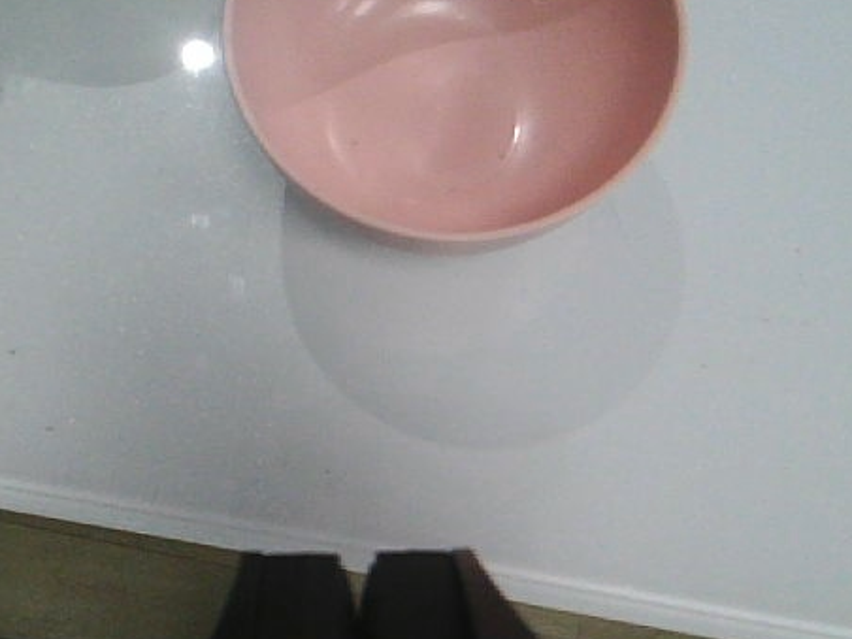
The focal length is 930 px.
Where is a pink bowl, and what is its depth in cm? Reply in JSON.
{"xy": [453, 91], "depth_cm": 32.0}
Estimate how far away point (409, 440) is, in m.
0.30
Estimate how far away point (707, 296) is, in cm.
31.2
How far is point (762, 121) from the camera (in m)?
0.33
